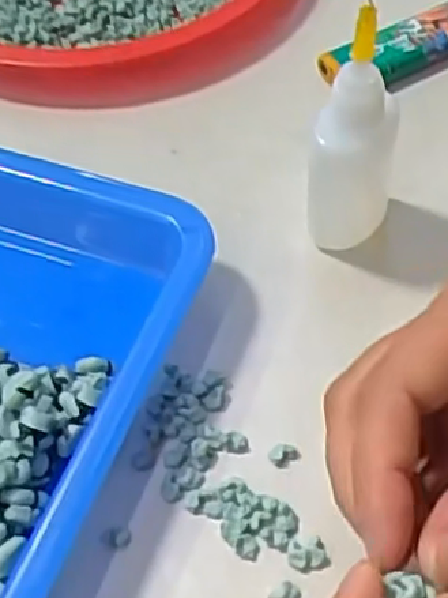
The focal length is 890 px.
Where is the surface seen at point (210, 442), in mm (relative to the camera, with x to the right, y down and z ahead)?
(-4, 41, 262)

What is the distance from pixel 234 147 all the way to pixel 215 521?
14.1cm

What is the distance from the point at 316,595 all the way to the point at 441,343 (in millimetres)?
80

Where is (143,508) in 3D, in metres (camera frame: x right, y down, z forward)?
(-0.022, 0.058, 0.254)

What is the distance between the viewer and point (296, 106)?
33.7 cm

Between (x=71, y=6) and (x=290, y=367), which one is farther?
(x=71, y=6)

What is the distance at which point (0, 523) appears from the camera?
0.24m

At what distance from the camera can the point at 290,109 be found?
336 millimetres

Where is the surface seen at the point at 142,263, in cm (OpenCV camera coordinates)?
(-2.6, -1.2, 29.0)

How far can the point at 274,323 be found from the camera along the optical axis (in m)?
0.29

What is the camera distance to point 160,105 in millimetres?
341

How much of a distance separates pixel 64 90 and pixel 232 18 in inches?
2.79

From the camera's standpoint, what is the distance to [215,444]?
10.32 inches

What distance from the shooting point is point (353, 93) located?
249 millimetres

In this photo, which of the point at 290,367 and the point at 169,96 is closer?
the point at 290,367

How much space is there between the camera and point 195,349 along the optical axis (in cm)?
28.2

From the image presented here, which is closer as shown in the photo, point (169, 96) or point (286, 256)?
point (286, 256)

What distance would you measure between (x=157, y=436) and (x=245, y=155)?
0.11 meters

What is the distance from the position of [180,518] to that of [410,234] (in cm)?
12.3

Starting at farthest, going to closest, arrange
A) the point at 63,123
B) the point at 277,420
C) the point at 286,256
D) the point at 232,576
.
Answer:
1. the point at 63,123
2. the point at 286,256
3. the point at 277,420
4. the point at 232,576

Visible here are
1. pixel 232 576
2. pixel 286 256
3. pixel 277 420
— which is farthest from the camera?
pixel 286 256

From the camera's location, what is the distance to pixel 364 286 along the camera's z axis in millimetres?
293

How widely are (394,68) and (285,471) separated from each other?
170mm
